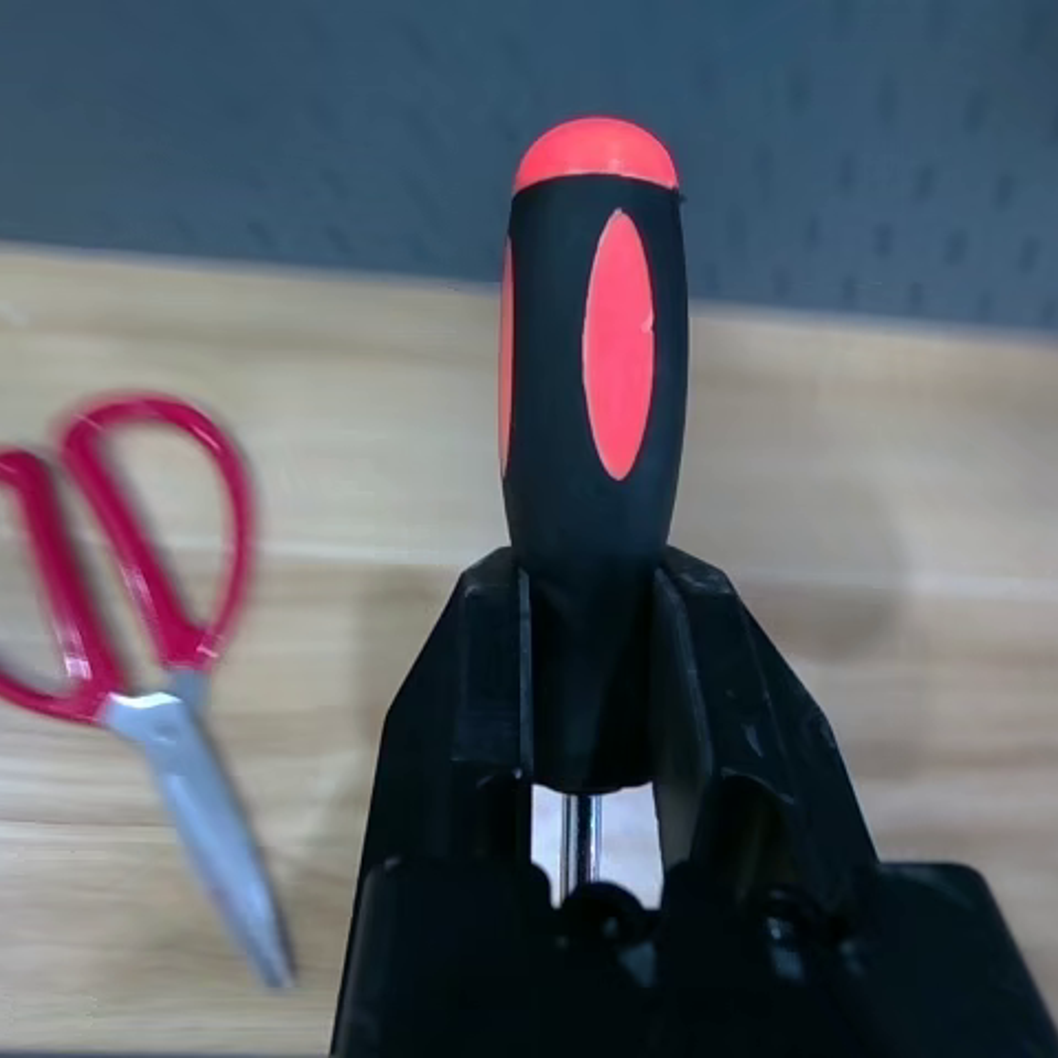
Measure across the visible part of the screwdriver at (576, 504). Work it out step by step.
True span ≈ 2.2 cm
Edge pixels: (505, 503), (670, 507)
Apparent span = √((670 − 505)² + (507 − 503)²) = 165 px
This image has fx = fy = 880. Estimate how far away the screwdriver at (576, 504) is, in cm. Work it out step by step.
Distance from the camera = focal length × true span / apparent span = 880 × 2.2 / 165 = 11.7 cm
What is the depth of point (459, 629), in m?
0.105
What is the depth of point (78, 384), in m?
0.256
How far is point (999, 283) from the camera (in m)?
0.274
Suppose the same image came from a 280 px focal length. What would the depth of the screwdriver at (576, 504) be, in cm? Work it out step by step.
Distance from the camera = focal length × true span / apparent span = 280 × 2.2 / 165 = 3.7 cm
